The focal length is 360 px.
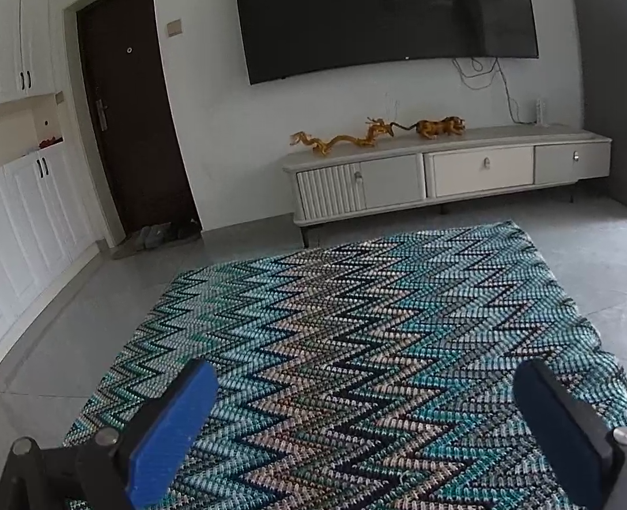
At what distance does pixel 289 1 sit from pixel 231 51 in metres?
0.387

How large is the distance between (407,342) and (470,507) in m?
0.191

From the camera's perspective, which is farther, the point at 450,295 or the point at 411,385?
the point at 450,295

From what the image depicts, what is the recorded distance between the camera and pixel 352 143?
171.1 centimetres

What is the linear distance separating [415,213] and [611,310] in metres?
1.111

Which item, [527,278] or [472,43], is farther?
[472,43]

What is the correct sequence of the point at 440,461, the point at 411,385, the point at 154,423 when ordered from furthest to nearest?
the point at 411,385
the point at 440,461
the point at 154,423

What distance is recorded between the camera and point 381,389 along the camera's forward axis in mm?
308

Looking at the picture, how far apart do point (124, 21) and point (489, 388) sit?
298.1cm

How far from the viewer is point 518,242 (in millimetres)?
464

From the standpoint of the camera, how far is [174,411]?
8.3 centimetres

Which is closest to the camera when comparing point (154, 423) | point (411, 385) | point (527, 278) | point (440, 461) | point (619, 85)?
point (154, 423)

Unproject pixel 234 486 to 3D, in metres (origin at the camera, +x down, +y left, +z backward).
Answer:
(0.188, 0.072, -0.243)

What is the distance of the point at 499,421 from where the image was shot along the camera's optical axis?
0.784 ft

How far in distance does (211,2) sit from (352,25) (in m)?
0.765

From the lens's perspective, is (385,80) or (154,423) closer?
(154,423)

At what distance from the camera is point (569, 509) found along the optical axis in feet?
0.486

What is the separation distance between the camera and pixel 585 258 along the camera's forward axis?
1.132 m

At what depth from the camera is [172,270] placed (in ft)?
6.127

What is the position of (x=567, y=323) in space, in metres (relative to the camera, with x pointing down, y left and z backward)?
(0.075, -0.268, -0.303)

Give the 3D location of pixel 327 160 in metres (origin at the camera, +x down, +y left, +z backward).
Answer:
(-0.428, -0.055, -1.564)

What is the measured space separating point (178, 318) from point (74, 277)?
2.290 meters

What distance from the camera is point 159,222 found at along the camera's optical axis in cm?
261.7
